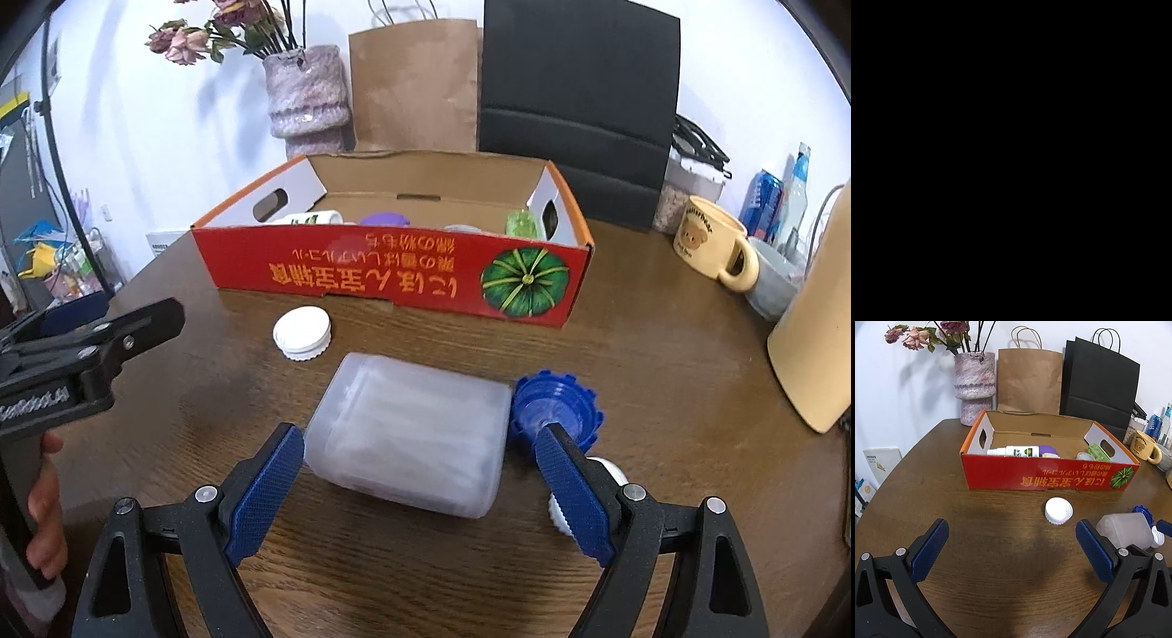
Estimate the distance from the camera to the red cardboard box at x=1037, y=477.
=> About 225 millimetres.
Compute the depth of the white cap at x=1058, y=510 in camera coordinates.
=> About 201 millimetres.
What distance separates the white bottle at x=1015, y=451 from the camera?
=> About 262 millimetres.
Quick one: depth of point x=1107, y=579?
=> About 54 millimetres.
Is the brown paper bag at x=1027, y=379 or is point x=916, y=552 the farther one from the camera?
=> The brown paper bag at x=1027, y=379.
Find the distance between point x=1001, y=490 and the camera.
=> About 246 millimetres.
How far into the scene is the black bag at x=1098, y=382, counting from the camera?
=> About 323 millimetres.
